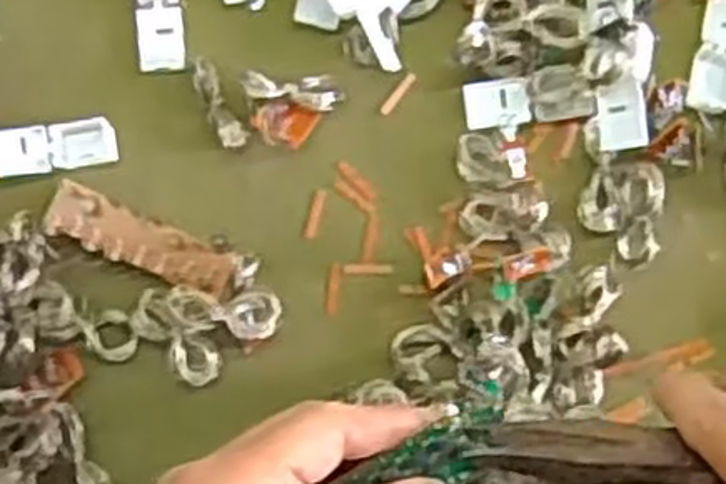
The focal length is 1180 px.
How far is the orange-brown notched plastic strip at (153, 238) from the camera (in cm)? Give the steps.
Opposite edges: (49, 201), (237, 288)
Actual size ≈ 8.9 cm
Size in pixels = √((237 − 49)² + (288 − 201)²) = 207 px
Depth = focal length × actual size / size in pixels = 1180 × 8.9 / 207 = 50.7 cm
